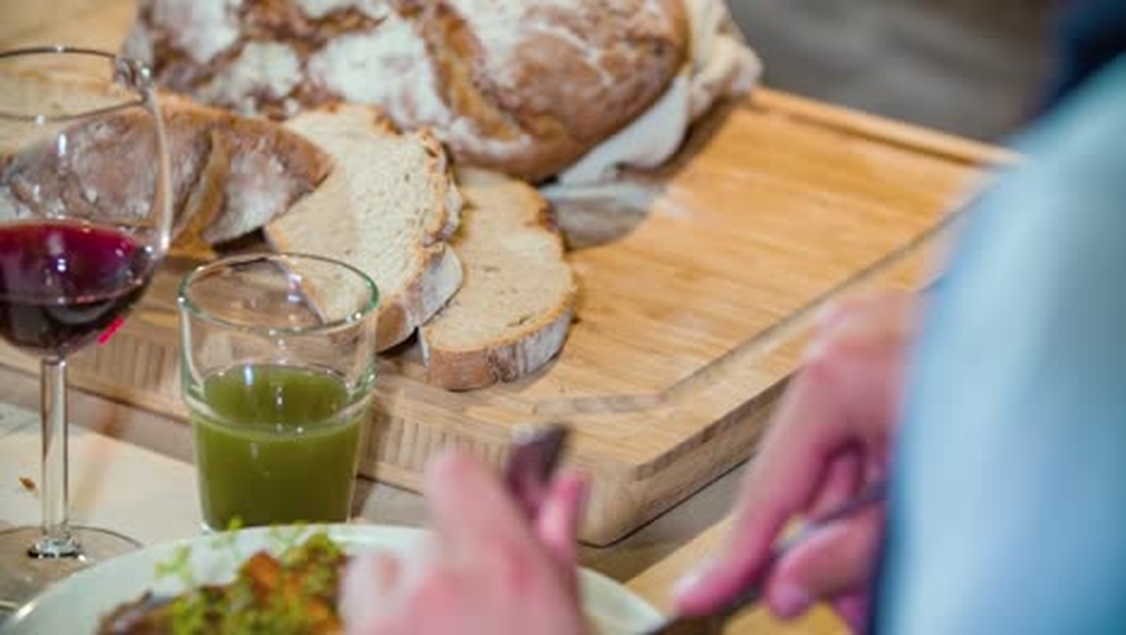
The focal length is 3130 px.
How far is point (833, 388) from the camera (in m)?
0.879
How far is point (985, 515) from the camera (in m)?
0.735
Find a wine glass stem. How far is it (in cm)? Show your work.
Pixel: (54, 465)
Opposite edges: (54, 357), (56, 556)
Apparent span = sqrt((56 - 54)**2 + (556 - 357)**2) = 199 px
Physical span ~ 7.0 cm
Distance from the camera = focal length * physical span / apparent span = 3130 * 7.0 / 199 = 110.1 cm
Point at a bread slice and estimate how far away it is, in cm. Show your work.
Pixel: (378, 212)
Opposite edges: (333, 107), (427, 318)
Apparent span = sqrt((427 - 333)**2 + (318 - 107)**2) = 231 px
Physical span ~ 9.6 cm
Distance from the camera = focal length * physical span / apparent span = 3130 * 9.6 / 231 = 130.1 cm
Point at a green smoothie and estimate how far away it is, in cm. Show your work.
Pixel: (275, 446)
Opposite edges: (196, 448), (359, 438)
Apparent span = sqrt((359 - 196)**2 + (448 - 438)**2) = 163 px
Physical span ~ 5.8 cm
Distance from the camera = focal length * physical span / apparent span = 3130 * 5.8 / 163 = 111.4 cm
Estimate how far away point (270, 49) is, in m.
1.422
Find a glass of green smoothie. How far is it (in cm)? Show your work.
Pixel: (277, 386)
Opposite edges: (275, 523), (280, 256)
Apparent span = sqrt((280 - 275)**2 + (523 - 256)**2) = 267 px
Physical span ~ 9.4 cm
Distance from the camera = focal length * physical span / apparent span = 3130 * 9.4 / 267 = 110.2 cm
